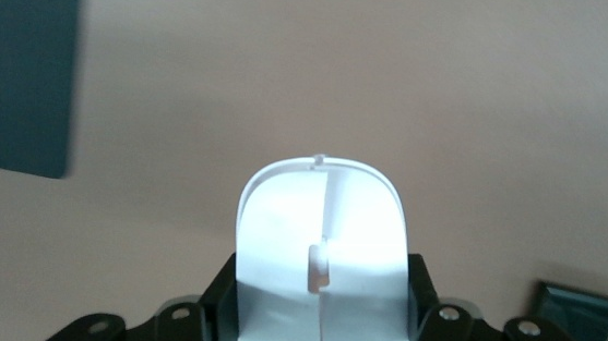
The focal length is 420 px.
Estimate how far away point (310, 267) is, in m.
0.129
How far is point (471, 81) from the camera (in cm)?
35.4
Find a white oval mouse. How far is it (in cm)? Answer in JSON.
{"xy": [321, 239], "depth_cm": 12.9}
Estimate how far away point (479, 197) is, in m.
0.372
